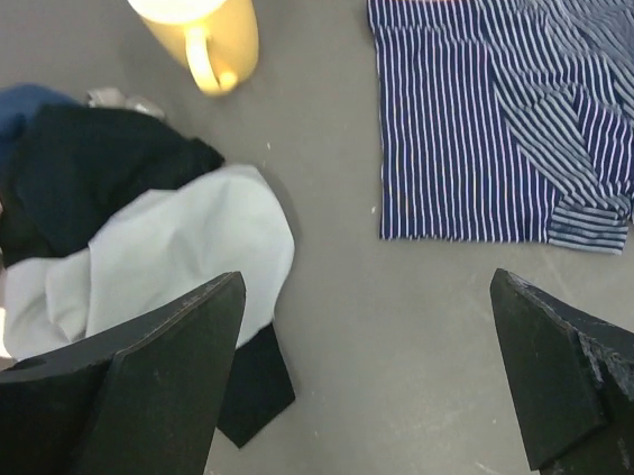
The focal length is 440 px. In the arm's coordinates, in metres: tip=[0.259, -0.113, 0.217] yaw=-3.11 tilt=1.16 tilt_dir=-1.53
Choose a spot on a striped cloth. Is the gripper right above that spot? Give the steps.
Striped cloth: pixel (548, 116)
Spot straight below the gripper: (374, 324)
Offset right in the picture ≈ 0.152 m
Offset up in the picture ≈ 0.174 m
Picture right, in the arm's axes = (cos(yaw), sin(yaw)) = (cos(-3.11), sin(-3.11)) = (-1.000, -0.032)
Picture up, in the arm's axes = (-sin(yaw), cos(yaw)) = (0.032, -1.000)
Move = offset right · picture right + offset up · picture up = 0.152 · (-1.000, -0.032) + 0.174 · (0.032, -1.000) = (-0.146, -0.179) m
Target = tip + move = (0.259, -0.113) + (-0.146, -0.179) = (0.113, -0.292) m
Length of the move = √((-0.146)² + (-0.179)²) = 0.231 m
Lined up (within 0.02 m)? 0.231 ≥ 0.02, so no
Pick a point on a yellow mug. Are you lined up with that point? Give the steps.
Yellow mug: pixel (191, 0)
Spot straight below the gripper: (374, 324)
Offset right in the picture ≈ -0.121 m
Offset up in the picture ≈ 0.207 m
Picture right, in the arm's axes = (cos(yaw), sin(yaw)) = (cos(-3.11), sin(-3.11)) = (-1.000, -0.032)
Picture up, in the arm's axes = (-sin(yaw), cos(yaw)) = (0.032, -1.000)
Move = offset right · picture right + offset up · picture up = -0.121 · (-1.000, -0.032) + 0.207 · (0.032, -1.000) = (0.128, -0.203) m
Target = tip + move = (0.259, -0.113) + (0.128, -0.203) = (0.387, -0.316) m
Length of the move = √(0.128² + (-0.203)²) = 0.240 m
Lined up (within 0.02 m)? 0.240 ≥ 0.02, so no
